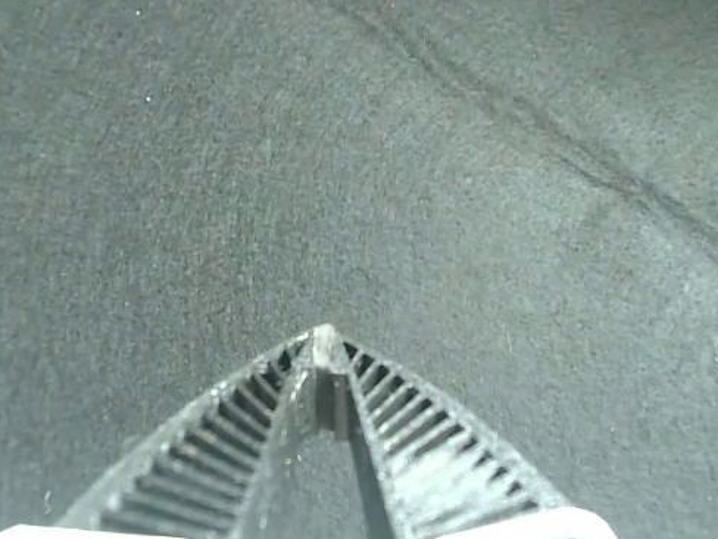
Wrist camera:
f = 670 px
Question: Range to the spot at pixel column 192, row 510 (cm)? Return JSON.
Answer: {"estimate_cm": 8.2}

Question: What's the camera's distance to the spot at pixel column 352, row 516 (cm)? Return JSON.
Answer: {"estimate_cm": 16.1}

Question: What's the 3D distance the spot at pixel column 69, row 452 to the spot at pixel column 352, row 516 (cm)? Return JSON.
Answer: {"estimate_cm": 6.9}

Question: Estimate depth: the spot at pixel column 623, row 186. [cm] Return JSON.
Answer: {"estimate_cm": 19.7}

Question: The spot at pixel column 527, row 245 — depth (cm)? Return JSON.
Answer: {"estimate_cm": 18.9}

